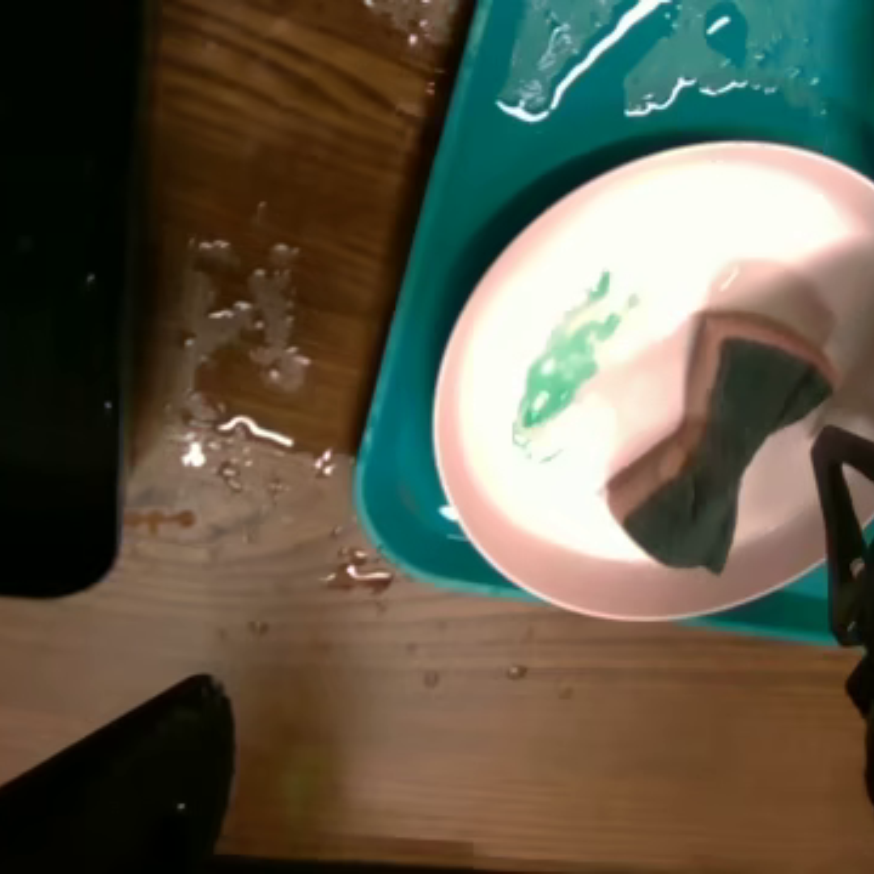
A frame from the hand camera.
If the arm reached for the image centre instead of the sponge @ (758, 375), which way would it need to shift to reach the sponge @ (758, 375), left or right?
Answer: right
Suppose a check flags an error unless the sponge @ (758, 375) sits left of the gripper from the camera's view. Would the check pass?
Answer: no
